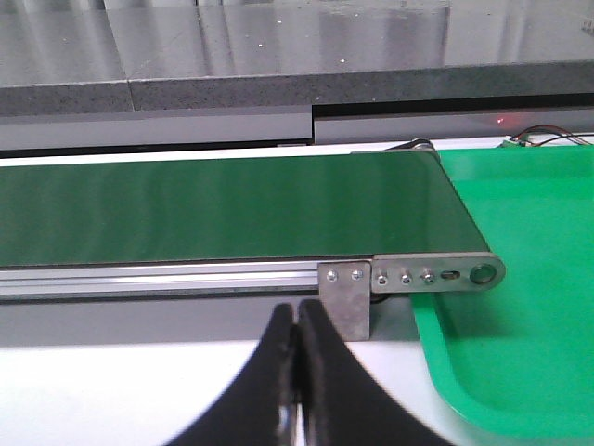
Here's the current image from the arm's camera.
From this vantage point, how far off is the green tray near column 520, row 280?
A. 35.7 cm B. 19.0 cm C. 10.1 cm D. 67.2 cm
A
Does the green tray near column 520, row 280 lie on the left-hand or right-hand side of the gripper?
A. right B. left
A
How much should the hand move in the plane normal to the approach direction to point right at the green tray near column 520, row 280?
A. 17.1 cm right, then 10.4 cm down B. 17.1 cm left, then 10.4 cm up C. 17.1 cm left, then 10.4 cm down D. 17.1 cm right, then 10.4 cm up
A
